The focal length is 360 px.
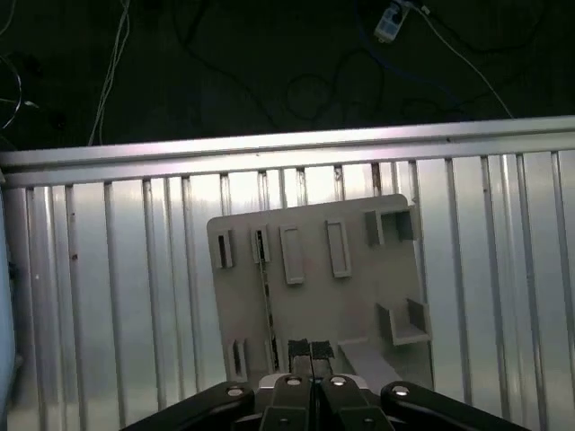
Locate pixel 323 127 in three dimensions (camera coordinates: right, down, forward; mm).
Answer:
(125, -315, 1218)

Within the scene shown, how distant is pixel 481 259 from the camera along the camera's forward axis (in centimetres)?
37.7

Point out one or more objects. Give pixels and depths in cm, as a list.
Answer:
- grey fixture plate (359,305): 36.3 cm

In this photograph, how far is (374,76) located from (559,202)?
3.204 feet

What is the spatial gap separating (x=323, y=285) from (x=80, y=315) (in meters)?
0.251

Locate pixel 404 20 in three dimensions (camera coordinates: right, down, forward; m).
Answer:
(0.415, -0.707, 1.245)

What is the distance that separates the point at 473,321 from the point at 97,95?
1.296 m

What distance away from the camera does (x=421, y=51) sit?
124.5 cm

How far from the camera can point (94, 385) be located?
35.8 centimetres

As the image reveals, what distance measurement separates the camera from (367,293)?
364 millimetres

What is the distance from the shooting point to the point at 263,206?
1.225 feet

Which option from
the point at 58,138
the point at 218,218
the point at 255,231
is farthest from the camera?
the point at 58,138

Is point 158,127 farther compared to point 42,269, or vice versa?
point 158,127

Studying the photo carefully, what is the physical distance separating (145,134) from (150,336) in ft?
3.250

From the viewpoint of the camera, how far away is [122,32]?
121.1 centimetres

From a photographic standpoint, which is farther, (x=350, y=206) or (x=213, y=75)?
(x=213, y=75)

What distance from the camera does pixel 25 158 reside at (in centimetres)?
35.8

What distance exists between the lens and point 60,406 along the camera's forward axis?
354mm
